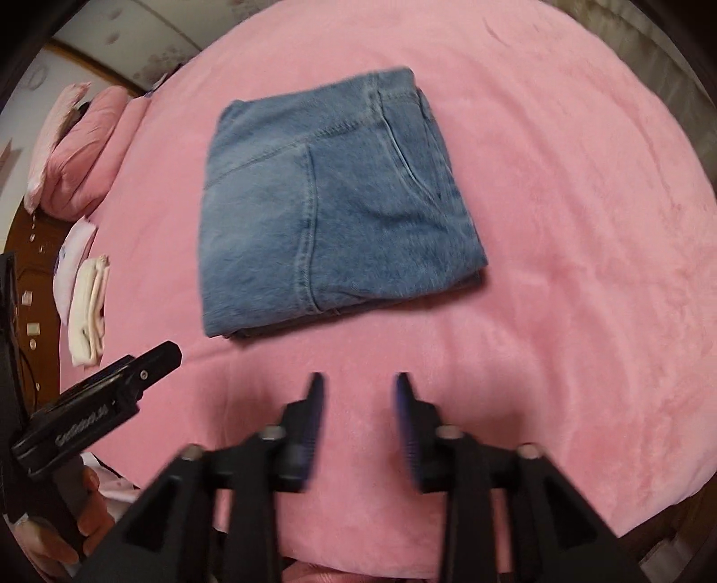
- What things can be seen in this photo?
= Folded denim, pink cover, folded cream cloth, pink bedding, black grippers, a hand
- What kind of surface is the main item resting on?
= A soft pink blanket or cover
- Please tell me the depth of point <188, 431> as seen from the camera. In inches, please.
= 10.6
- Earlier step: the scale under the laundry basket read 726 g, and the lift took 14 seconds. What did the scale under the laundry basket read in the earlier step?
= The scale read 726 g.
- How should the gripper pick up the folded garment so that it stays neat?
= Grip all the folded layers together at one edge and lift slowly so it doesn't unfold.
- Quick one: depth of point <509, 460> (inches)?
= 2.6
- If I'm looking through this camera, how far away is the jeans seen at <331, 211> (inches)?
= 7.9
